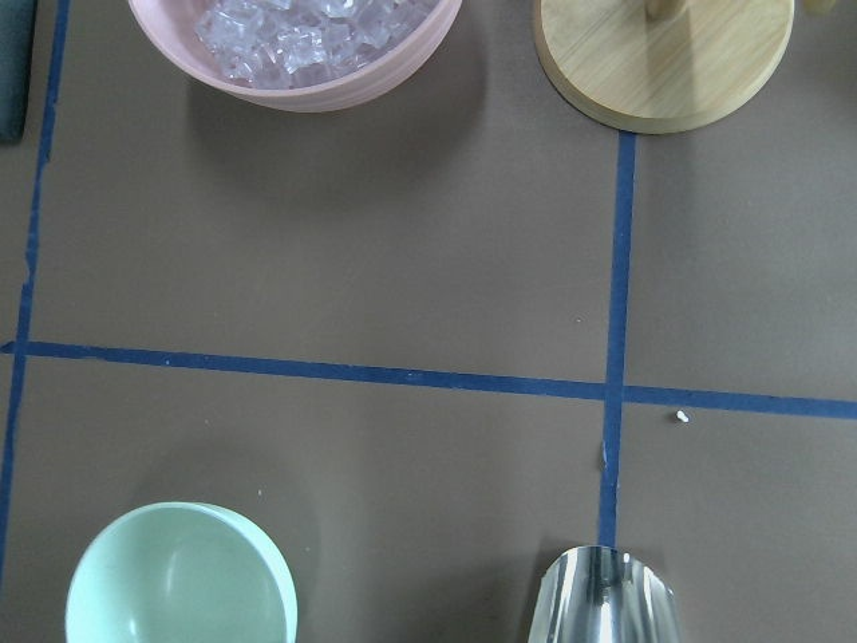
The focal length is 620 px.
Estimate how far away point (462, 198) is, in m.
0.390
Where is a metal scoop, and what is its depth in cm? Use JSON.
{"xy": [599, 595], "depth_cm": 34.7}
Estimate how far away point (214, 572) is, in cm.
39.0
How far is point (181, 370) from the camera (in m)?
0.413
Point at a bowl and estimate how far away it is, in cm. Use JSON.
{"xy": [174, 569], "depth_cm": 39.2}
